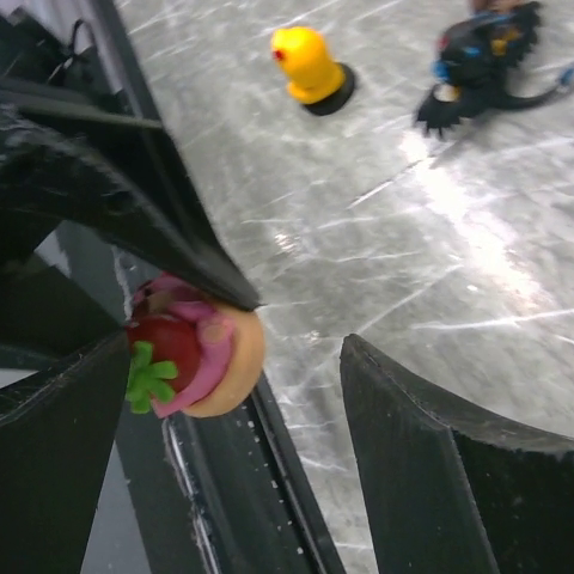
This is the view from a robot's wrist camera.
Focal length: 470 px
### Tell me the width of the yellow toy located at (323, 83) in the real world.
4 centimetres

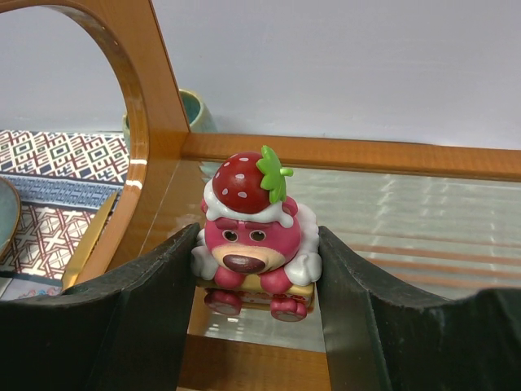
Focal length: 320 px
### Tell me the width of the strawberry cake toy located at (257, 260) in the real world.
5 centimetres

